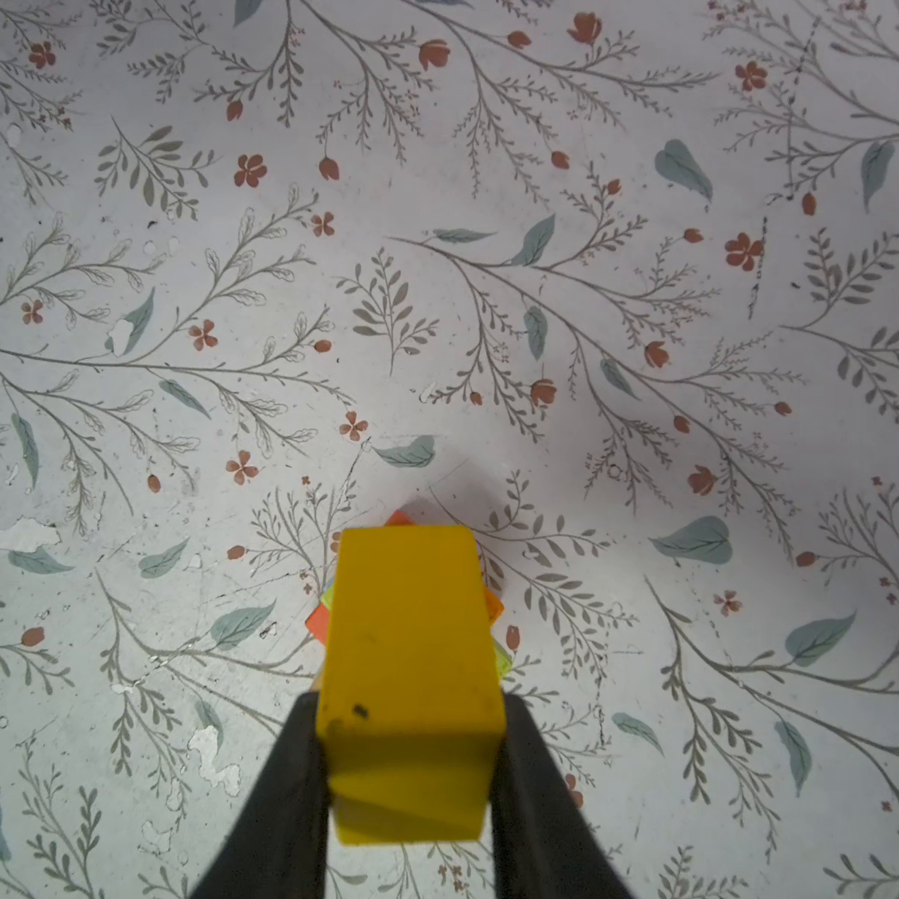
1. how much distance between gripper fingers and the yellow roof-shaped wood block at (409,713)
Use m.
0.021 meters
